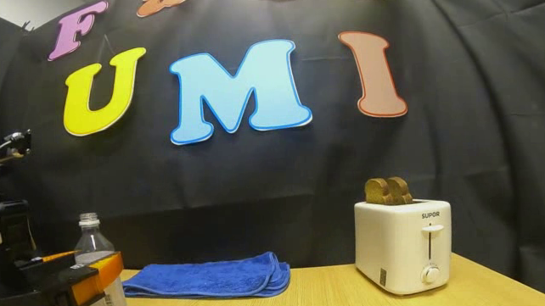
Question: Quick one: the surface at (221, 104) nearer the lens than the surface at (378, 282)? Reply YES or NO.
Answer: NO

Question: Quick one: the surface at (296, 60) nearer the lens than the surface at (324, 250)? Reply YES or NO.
Answer: NO

Question: Quick one: the surface at (160, 212) nearer the lens than the surface at (358, 208)? Reply YES or NO.
Answer: NO

Question: From where this photo was taken, how far away is the surface at (67, 175)? I need it in cm.
Answer: About 63.9cm from the camera.

Question: Measure how far the surface at (221, 104) and the surface at (67, 175) are from each other. I need it in cm.
Answer: It comes to 51.5cm.

Question: Estimate the true distance between the surface at (160, 212) and the surface at (296, 60). I need it in cm.
Answer: They're about 57.5cm apart.

